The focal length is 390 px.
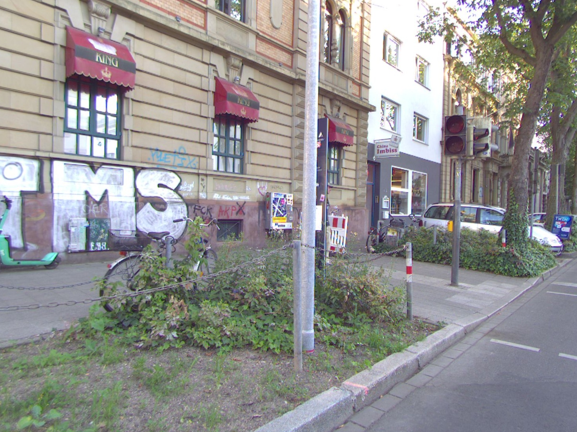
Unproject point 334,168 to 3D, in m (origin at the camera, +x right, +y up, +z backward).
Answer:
(1.67, 1.67, -14.23)

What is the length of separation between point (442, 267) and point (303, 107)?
6980 mm

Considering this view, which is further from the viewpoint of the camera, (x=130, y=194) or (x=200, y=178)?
(x=200, y=178)

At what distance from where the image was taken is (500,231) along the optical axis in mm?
9386

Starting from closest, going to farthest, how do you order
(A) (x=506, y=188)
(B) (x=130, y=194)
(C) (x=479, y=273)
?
(B) (x=130, y=194)
(C) (x=479, y=273)
(A) (x=506, y=188)

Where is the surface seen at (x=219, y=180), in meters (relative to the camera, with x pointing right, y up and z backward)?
(-1.80, 0.91, -10.14)

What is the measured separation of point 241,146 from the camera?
10759mm

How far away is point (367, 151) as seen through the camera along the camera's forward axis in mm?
16123

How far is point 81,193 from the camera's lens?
7.48m

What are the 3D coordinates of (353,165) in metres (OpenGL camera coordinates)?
(2.50, 1.88, -15.06)

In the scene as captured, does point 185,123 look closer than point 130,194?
No

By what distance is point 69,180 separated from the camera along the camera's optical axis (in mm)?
7343

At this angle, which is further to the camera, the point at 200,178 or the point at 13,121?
the point at 200,178

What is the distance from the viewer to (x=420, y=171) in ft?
67.0

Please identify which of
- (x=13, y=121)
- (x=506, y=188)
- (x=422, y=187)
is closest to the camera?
(x=13, y=121)

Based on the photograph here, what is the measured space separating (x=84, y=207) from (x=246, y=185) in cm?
437

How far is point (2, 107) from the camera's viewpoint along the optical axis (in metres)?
6.56

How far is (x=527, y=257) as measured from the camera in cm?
976

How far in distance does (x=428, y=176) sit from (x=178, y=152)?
15.6m

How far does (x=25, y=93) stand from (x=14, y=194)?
173 cm

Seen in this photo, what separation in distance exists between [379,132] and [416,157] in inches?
149

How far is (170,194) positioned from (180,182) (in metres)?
0.39

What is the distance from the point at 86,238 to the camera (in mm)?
7508
